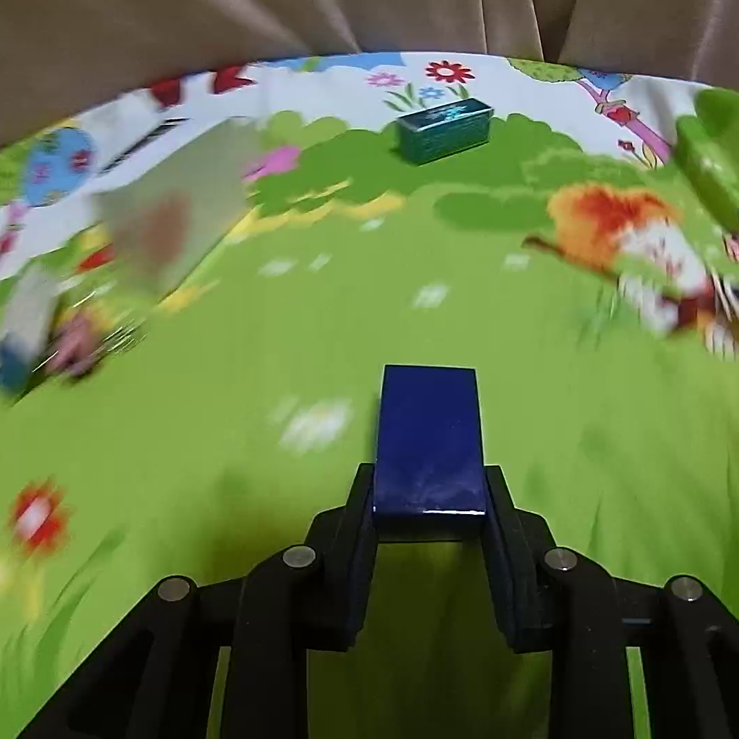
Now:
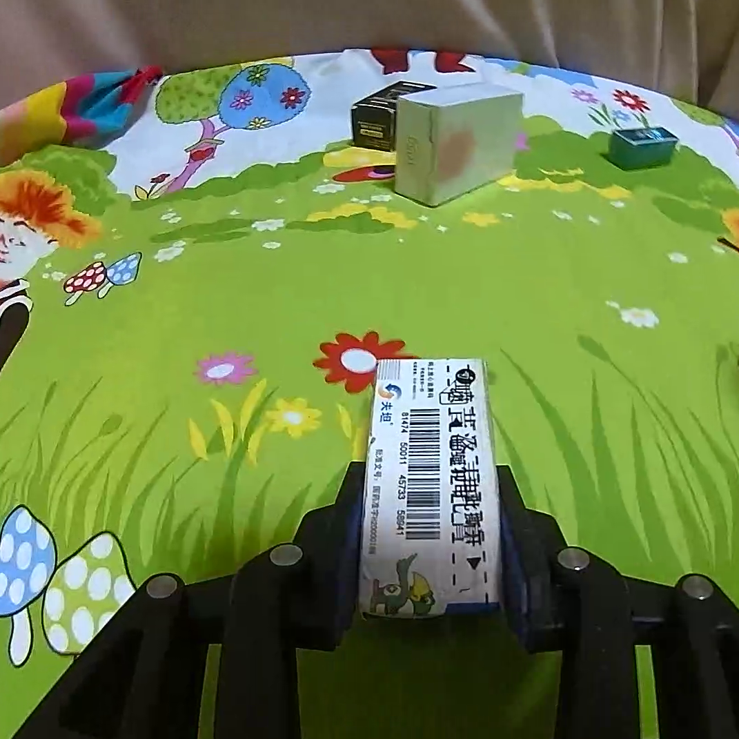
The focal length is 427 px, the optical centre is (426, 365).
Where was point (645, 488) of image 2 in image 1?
hidden
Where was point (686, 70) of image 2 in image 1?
[523, 24]
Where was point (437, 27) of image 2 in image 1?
[209, 44]
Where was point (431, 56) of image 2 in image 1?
[209, 77]
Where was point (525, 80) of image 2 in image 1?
[312, 78]
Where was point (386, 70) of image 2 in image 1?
[164, 106]
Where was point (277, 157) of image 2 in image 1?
[53, 243]
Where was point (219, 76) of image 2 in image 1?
[21, 152]
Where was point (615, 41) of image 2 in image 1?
[422, 7]
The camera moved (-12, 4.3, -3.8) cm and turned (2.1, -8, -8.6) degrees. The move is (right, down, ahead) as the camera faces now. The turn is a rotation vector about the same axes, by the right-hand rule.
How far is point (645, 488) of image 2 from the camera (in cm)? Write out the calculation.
Same point in image 1: hidden, so can't triangulate
Estimated depth ~ 12.7 cm
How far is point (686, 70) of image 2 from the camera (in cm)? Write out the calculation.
Same point in image 1: (523, 24)
Lens distortion: too large to triangulate
Estimated depth ~ 33.8 cm
